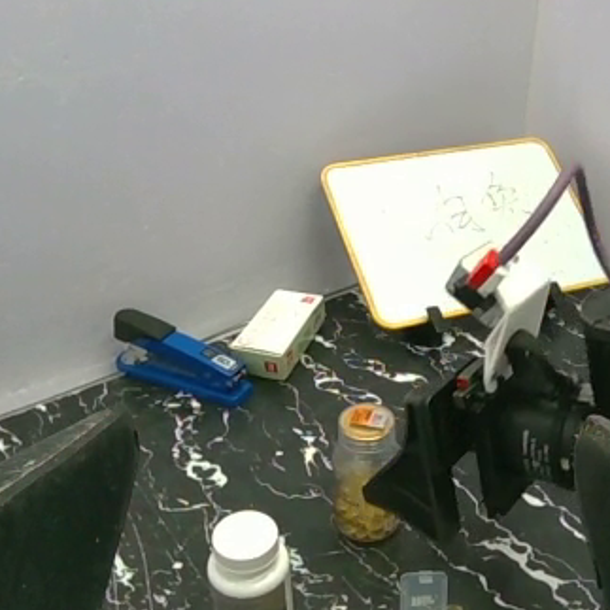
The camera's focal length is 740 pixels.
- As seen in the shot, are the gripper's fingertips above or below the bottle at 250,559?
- In the shot, the gripper's fingertips are above the bottle at 250,559.
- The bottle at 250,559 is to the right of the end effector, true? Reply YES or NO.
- NO
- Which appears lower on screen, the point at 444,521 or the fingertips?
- In the photo, the point at 444,521 appears lower than the fingertips.
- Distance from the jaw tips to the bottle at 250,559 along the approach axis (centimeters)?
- 9.4 centimeters ahead.
